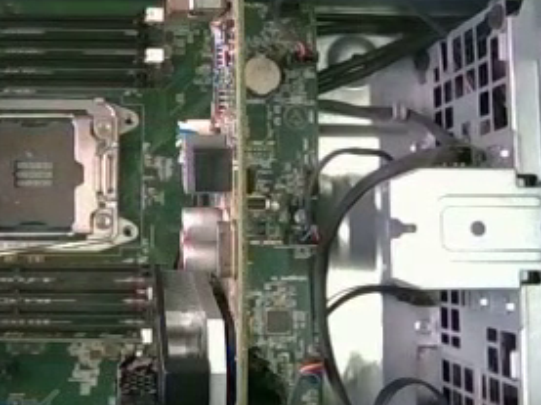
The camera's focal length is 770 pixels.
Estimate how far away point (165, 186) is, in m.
0.386
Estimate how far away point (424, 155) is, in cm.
32.2
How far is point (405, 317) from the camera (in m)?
0.396
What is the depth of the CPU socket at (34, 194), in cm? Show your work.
Real span ≈ 7.3 cm
Edges: (34, 100), (34, 247)
Apparent span = 247 - 100 = 147 px
Distance from the camera = focal length · real span / apparent span = 770 · 7.3 / 147 = 38.2 cm
